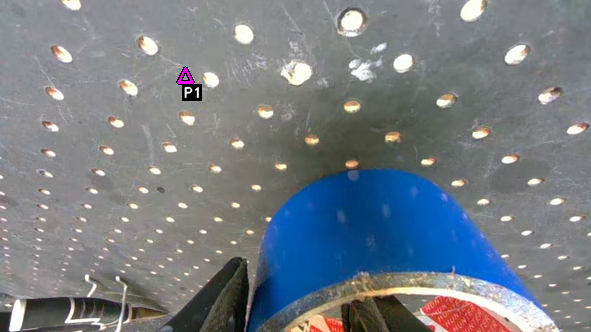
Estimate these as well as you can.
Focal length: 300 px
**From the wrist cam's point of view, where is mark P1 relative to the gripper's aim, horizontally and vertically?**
Left by 3.1 cm, up by 5.7 cm.

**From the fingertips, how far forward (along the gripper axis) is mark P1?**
Around 1.2 cm.

